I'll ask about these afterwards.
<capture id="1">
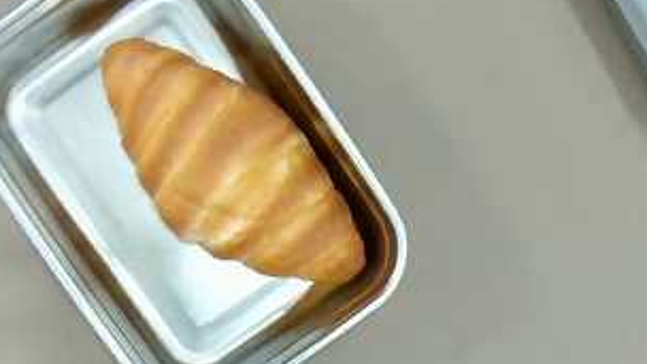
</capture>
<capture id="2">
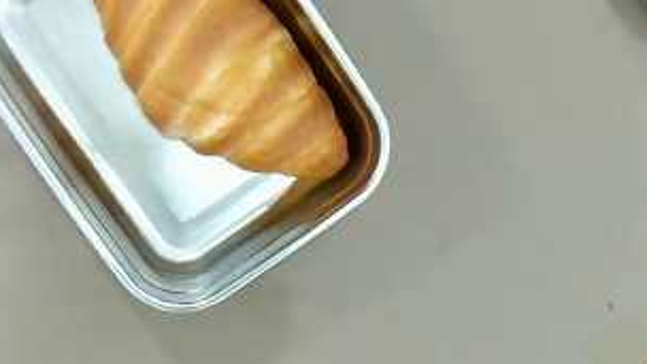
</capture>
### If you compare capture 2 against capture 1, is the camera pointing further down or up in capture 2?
Down.

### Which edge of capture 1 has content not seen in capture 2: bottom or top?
Top.

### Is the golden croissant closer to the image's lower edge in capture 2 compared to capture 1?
No.

